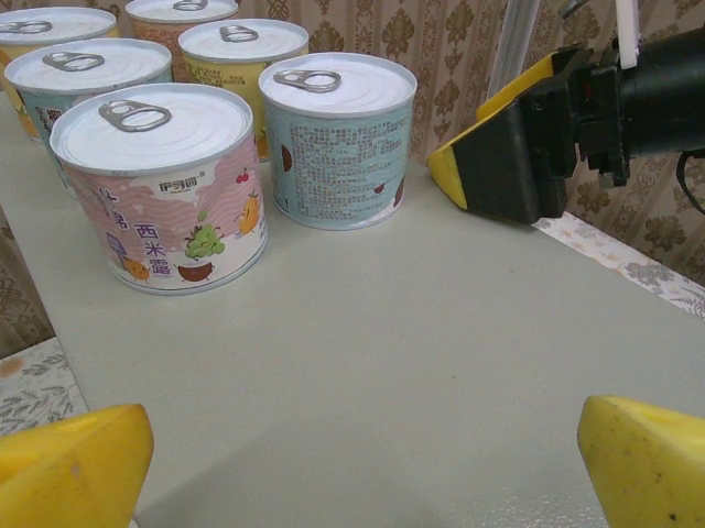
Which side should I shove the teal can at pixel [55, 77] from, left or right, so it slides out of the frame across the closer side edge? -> Right
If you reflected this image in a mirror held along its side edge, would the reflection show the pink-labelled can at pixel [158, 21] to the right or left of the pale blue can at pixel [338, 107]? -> Right
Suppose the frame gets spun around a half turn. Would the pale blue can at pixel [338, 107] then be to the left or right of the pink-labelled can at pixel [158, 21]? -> Left
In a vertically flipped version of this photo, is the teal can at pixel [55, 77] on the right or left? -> Left
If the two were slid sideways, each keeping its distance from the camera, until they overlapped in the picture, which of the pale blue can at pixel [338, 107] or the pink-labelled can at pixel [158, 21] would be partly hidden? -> The pink-labelled can
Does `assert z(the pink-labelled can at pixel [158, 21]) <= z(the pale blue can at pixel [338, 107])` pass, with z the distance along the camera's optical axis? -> No
